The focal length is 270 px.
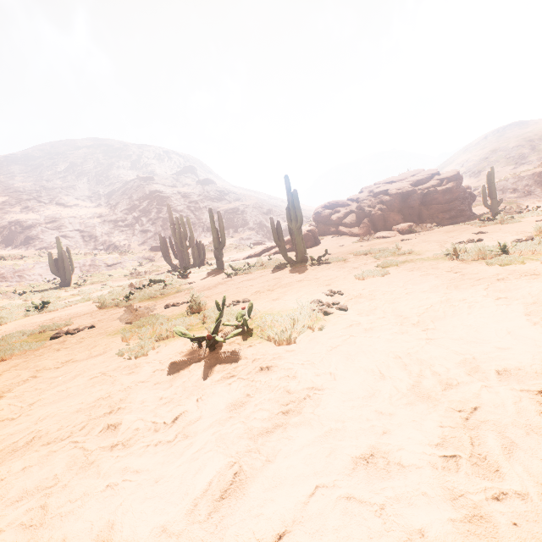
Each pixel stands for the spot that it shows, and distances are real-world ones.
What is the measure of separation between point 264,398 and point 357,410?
755mm

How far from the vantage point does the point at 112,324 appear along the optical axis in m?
6.27

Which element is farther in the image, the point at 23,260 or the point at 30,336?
the point at 23,260

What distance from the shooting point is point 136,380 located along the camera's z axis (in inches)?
120

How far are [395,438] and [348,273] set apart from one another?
20.2ft

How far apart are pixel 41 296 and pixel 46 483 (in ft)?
57.5

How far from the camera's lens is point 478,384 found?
1.96m

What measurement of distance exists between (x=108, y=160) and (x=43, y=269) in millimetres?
65907

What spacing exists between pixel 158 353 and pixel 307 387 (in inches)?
96.6

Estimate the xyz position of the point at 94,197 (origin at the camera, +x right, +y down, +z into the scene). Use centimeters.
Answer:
(-4386, -1820, 6731)

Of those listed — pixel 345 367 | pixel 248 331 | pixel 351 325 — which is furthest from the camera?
pixel 248 331

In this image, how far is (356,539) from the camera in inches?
44.4

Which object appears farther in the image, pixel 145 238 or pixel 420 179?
pixel 145 238

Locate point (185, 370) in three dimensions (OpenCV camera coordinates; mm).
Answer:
(-973, 1137, 3098)

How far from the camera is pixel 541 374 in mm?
1966

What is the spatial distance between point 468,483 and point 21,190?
8851 centimetres

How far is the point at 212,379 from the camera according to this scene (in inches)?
108

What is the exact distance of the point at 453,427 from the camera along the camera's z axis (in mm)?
1604

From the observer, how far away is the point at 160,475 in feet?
5.45

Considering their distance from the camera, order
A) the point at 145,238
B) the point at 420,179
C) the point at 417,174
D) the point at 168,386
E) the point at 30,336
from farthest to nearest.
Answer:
the point at 145,238 > the point at 417,174 > the point at 420,179 > the point at 30,336 > the point at 168,386

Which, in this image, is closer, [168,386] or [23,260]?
[168,386]

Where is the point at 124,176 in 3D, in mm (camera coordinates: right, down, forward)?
(-40088, -25763, 73938)

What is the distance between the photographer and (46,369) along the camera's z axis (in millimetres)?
3951
